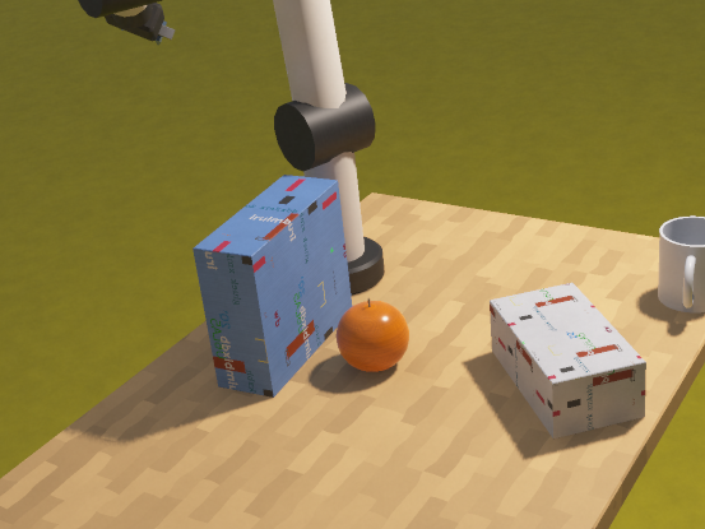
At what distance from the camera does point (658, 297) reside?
128.1 centimetres

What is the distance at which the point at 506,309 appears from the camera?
45.97 inches

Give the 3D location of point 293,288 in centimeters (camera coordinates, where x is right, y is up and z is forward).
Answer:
(-6.1, -2.5, 119.0)

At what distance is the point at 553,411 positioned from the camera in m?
1.055

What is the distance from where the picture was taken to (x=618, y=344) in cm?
108.6

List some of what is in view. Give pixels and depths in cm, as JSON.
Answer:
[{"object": "mug", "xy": [692, 265], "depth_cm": 119.7}, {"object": "box", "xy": [567, 360], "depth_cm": 107.2}]

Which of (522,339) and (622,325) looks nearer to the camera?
(522,339)

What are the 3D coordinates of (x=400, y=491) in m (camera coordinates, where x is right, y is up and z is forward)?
(0.044, -0.205, 1.025)

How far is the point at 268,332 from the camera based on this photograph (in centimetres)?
115.2

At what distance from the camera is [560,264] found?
137.5 centimetres

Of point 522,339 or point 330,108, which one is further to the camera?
point 330,108

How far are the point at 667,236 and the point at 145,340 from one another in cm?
173.0

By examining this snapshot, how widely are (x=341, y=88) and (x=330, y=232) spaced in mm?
166

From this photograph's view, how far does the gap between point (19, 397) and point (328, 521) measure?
175.7cm

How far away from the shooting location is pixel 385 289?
53.64 inches

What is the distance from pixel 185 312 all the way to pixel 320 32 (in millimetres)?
1707

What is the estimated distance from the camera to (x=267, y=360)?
1159 millimetres
